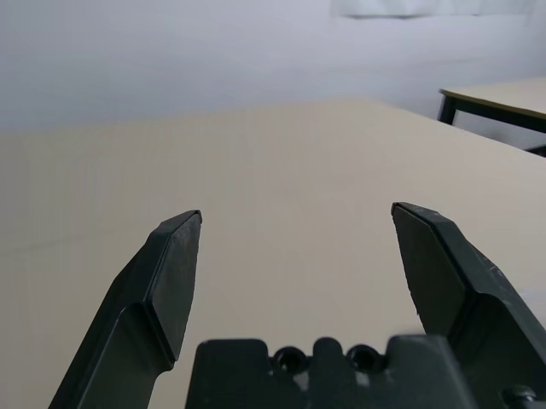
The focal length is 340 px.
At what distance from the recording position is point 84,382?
0.210 ft

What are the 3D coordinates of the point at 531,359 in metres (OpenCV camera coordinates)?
(0.050, 0.030, 0.066)

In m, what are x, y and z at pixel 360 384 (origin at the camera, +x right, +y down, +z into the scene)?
(0.014, 0.031, 0.058)

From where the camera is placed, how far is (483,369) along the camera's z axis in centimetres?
7.9

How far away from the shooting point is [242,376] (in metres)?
0.060

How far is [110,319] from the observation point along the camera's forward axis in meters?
0.076

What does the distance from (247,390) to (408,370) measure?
0.029m

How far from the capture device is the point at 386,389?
2.22 inches

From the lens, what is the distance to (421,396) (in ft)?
0.181

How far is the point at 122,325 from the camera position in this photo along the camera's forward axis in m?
0.077

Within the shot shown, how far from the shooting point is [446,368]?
0.193 ft

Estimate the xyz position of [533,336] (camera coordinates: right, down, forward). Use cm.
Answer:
(5.1, 2.6, 6.7)

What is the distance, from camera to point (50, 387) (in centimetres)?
27.3
